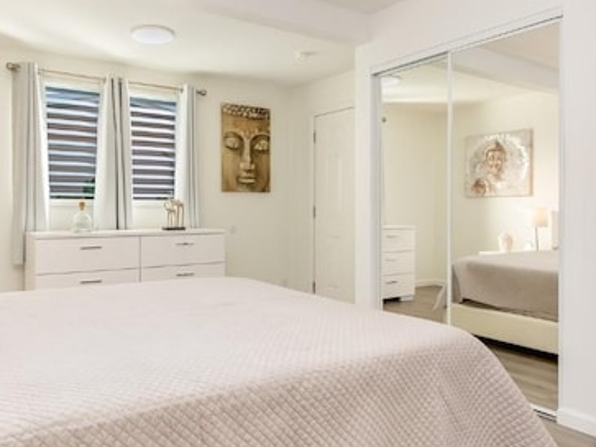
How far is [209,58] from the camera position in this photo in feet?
14.5

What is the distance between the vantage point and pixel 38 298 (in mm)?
2029

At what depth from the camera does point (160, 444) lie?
3.46ft

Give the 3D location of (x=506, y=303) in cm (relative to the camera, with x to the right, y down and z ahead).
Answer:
(119, 46, 320)

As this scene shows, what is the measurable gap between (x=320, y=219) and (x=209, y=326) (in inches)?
154

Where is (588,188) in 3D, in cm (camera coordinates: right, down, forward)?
(137, -18, 268)

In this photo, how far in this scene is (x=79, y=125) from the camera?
13.7 ft

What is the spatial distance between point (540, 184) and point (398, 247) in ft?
3.62

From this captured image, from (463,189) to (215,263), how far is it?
2.26m

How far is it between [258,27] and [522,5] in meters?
1.72

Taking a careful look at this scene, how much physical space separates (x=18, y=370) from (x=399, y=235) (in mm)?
3012

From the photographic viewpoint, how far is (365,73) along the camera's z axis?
381cm

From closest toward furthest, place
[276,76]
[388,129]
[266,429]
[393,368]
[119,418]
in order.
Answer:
[119,418]
[266,429]
[393,368]
[388,129]
[276,76]

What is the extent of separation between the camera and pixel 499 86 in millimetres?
3135

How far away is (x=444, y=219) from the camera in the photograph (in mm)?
3486

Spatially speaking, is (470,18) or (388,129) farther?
(388,129)

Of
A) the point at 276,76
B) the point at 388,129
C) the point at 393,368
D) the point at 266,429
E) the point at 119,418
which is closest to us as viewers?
the point at 119,418

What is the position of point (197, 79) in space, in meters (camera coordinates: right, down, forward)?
(-1.05, -1.50, 4.97)

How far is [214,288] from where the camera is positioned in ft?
7.94

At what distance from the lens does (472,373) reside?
1.73 metres

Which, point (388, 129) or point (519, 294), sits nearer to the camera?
point (519, 294)

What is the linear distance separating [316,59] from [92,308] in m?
3.49

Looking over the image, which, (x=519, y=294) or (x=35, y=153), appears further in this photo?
(x=35, y=153)
